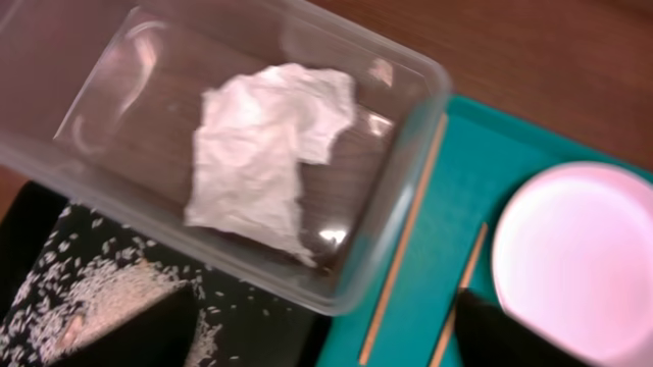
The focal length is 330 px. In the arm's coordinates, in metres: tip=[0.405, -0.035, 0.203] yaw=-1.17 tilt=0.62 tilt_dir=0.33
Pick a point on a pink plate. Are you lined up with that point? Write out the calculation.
Pink plate: at (572, 251)
Where the gripper would land, going straight down: (313, 258)
Error right in the picture ≈ 0.241 m
Error up in the picture ≈ 0.009 m
Picture right, in the arm's axes = (cos(yaw), sin(yaw)) = (cos(-1.17), sin(-1.17)) = (0.390, -0.921)
Picture up, in the arm's axes = (-sin(yaw), cos(yaw)) = (0.921, 0.390)
Move = error right × picture right + error up × picture up = 0.241 × (0.390, -0.921) + 0.009 × (0.921, 0.390) = (0.102, -0.218) m
Goal = tip + move = (0.405, -0.035) + (0.102, -0.218) = (0.507, -0.253) m
Distance to move = √(0.102² + (-0.218)²) = 0.241 m
Lined up (within 0.02 m)? 0.241 ≥ 0.02, so no
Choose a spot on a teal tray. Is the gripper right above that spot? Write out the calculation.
Teal tray: at (500, 149)
Where the gripper would land, going straight down: (313, 258)
Error right in the picture ≈ 0.178 m
Error up in the picture ≈ 0.106 m
Picture right, in the arm's axes = (cos(yaw), sin(yaw)) = (cos(-1.17), sin(-1.17)) = (0.390, -0.921)
Picture up, in the arm's axes = (-sin(yaw), cos(yaw)) = (0.921, 0.390)
Move = error right × picture right + error up × picture up = 0.178 × (0.390, -0.921) + 0.106 × (0.921, 0.390) = (0.167, -0.123) m
Goal = tip + move = (0.405, -0.035) + (0.167, -0.123) = (0.572, -0.158) m
Distance to move = √(0.167² + (-0.123)²) = 0.207 m
Lined up (within 0.02 m)? 0.207 ≥ 0.02, so no
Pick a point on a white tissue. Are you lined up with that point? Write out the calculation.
White tissue: at (278, 113)
Where the gripper would land, going straight down: (313, 258)
Error right in the picture ≈ -0.033 m
Error up in the picture ≈ 0.119 m
Picture right, in the arm's axes = (cos(yaw), sin(yaw)) = (cos(-1.17), sin(-1.17)) = (0.390, -0.921)
Picture up, in the arm's axes = (-sin(yaw), cos(yaw)) = (0.921, 0.390)
Move = error right × picture right + error up × picture up = -0.033 × (0.390, -0.921) + 0.119 × (0.921, 0.390) = (0.097, 0.077) m
Goal = tip + move = (0.405, -0.035) + (0.097, 0.077) = (0.502, 0.042) m
Distance to move = √(0.097² + 0.077²) = 0.124 m
Lined up (within 0.02 m)? 0.124 ≥ 0.02, so no
